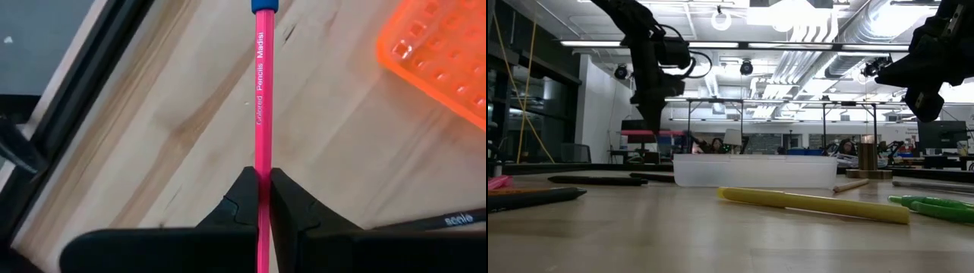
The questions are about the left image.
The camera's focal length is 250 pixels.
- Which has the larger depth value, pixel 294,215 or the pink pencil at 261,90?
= pink pencil at 261,90
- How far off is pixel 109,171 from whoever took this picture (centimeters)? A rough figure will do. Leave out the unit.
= 22
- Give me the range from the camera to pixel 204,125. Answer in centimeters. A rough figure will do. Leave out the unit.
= 21
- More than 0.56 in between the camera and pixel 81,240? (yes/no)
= Yes.
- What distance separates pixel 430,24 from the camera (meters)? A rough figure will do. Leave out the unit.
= 0.18
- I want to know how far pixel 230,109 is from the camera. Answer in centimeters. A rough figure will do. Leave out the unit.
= 20
